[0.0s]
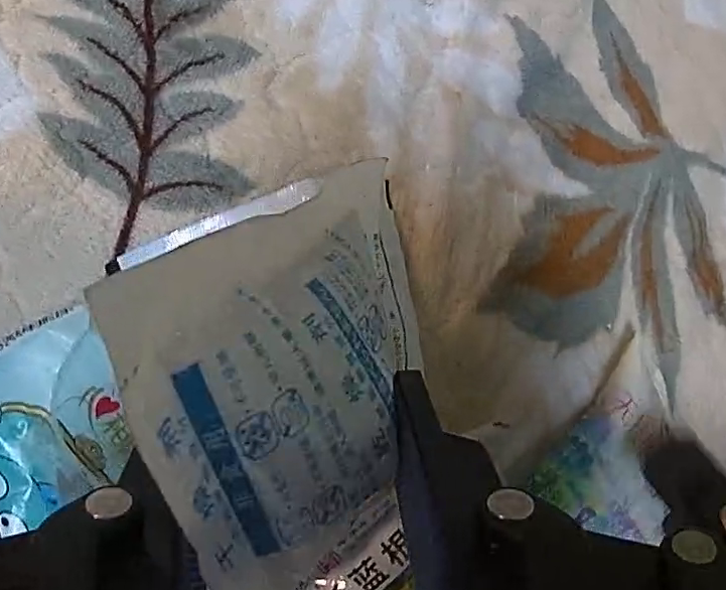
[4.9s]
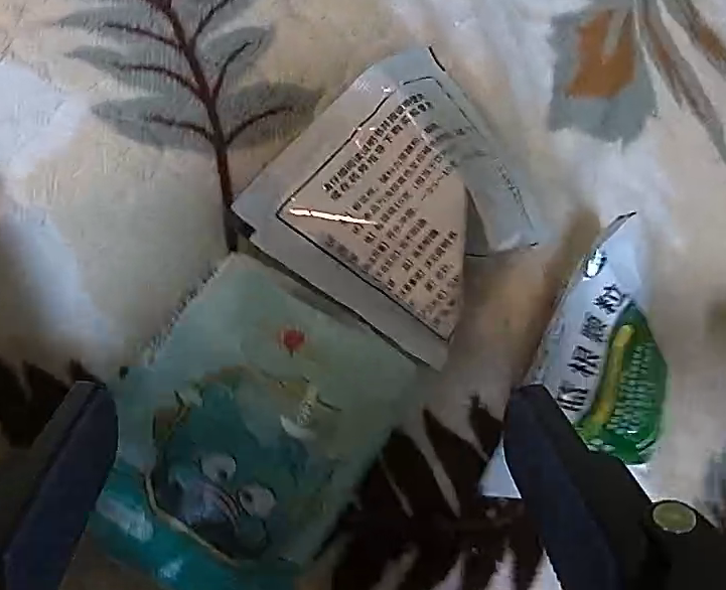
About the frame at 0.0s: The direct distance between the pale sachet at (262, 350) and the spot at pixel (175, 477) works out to 22 mm.
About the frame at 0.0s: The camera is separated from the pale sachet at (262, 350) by 89 mm.
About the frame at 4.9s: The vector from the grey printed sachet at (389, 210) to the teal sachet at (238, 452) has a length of 68 mm.
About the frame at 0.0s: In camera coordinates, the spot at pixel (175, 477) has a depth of 82 mm.
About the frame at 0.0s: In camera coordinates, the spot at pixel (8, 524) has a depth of 115 mm.
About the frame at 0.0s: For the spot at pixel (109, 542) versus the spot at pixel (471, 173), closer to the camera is the spot at pixel (109, 542).
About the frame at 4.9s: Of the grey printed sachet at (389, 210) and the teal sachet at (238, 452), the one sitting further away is the grey printed sachet.
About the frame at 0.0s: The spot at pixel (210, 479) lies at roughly 86 mm from the camera.
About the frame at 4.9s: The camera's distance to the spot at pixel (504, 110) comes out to 181 mm.
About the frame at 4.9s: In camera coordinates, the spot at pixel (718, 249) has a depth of 212 mm.
